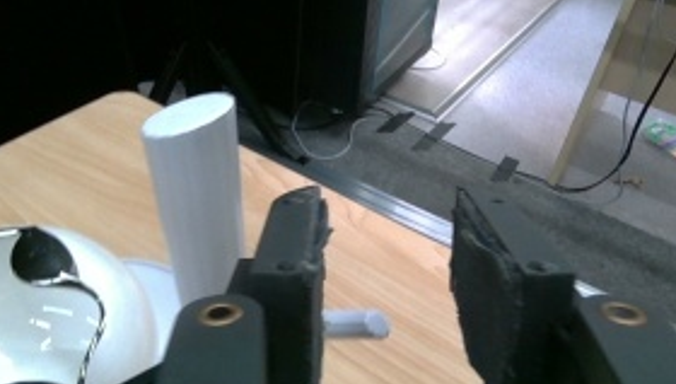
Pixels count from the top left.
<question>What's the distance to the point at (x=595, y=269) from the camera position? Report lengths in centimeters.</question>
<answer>approx. 129.2 centimeters</answer>
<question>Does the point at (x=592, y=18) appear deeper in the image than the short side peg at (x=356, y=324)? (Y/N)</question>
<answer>Y</answer>
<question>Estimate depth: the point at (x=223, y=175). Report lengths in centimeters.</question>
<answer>approx. 11.8 centimeters</answer>
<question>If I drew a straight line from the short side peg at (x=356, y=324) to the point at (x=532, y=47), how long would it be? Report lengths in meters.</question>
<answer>approx. 2.327 meters</answer>
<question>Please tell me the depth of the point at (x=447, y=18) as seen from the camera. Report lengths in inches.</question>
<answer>approx. 93.3 inches</answer>
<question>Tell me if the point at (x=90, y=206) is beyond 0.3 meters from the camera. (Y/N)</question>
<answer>Y</answer>
